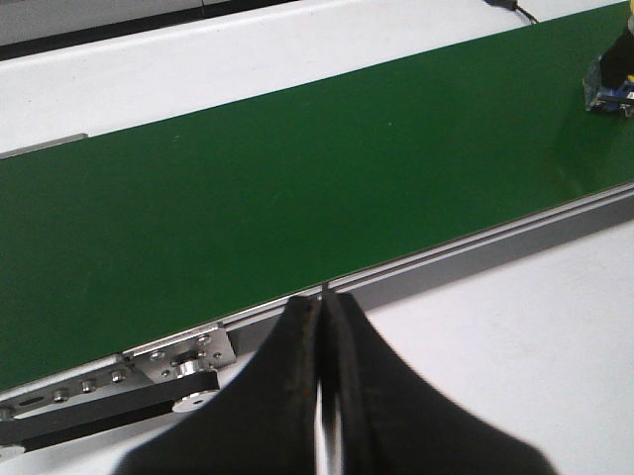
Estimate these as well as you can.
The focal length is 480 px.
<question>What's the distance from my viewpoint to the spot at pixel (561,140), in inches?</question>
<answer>12.7 inches from the camera.</answer>
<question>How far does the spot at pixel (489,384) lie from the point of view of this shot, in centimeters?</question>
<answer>31.0 centimeters, roughly.</answer>
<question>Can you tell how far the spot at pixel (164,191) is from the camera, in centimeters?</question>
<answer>I'd say 30.3 centimeters.</answer>
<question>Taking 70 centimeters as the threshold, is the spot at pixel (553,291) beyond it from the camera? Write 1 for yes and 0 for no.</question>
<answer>0</answer>
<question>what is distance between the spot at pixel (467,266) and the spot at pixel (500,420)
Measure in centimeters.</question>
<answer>It comes to 10.0 centimeters.</answer>
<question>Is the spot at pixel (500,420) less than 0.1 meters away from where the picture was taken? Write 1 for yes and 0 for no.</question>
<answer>0</answer>
